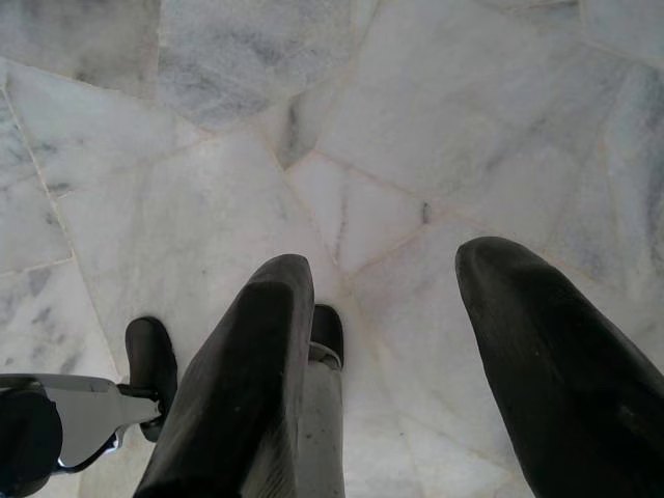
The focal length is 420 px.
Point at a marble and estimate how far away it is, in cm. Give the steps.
Location: (363, 215)
Endpoints: (329, 159), (391, 246)
Size in pixels = sqrt((391 - 329)^2 + (246 - 159)^2) = 107 px
True size ≈ 16.7 cm
Distance from the camera = focal length * true size / size in pixels = 420 * 16.7 / 107 = 65.6 cm
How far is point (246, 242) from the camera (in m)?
0.666
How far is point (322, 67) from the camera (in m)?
0.659
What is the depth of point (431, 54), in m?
0.647
